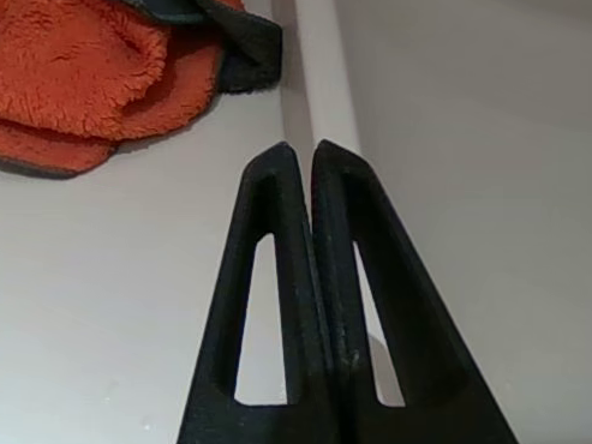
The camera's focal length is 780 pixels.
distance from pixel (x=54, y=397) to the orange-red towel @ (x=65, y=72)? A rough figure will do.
approximately 130 millimeters

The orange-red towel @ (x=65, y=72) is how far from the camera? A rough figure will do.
approximately 311 millimeters

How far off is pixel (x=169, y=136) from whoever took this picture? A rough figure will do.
approximately 340 millimeters

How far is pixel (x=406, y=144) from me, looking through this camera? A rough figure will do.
approximately 377 millimeters

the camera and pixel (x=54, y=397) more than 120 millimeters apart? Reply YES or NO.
YES

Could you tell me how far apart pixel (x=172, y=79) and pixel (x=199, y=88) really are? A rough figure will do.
approximately 13 millimeters

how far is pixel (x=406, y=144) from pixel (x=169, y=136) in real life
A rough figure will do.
approximately 114 millimeters

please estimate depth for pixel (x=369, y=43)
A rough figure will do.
approximately 389 millimeters

